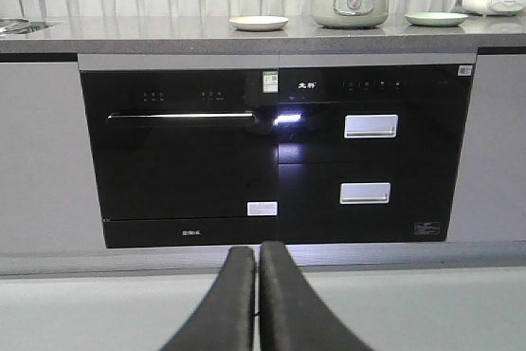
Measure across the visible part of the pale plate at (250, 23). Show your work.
Real size ≈ 17.0 cm
Edges: (231, 23), (285, 23)
Size in pixels = 285 - 231 = 54 px
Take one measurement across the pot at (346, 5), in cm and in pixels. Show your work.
Real size ≈ 23.7 cm
Edges: (311, 6), (388, 4)
Size in pixels = √((388 - 311)² + (6 - 4)²) = 77 px
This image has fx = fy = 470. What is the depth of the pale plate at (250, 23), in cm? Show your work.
Distance = focal length × real size / size in pixels = 470 × 17.0 / 54 = 148.0 cm
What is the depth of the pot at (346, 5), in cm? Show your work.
Distance = focal length × real size / size in pixels = 470 × 23.7 / 77 = 144.7 cm
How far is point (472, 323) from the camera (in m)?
1.41
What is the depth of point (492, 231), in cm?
163.0
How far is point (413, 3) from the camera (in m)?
1.92
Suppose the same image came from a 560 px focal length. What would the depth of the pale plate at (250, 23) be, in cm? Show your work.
Distance = focal length × real size / size in pixels = 560 × 17.0 / 54 = 176.3 cm
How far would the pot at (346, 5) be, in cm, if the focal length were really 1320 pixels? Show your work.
Distance = focal length × real size / size in pixels = 1320 × 23.7 / 77 = 406.3 cm
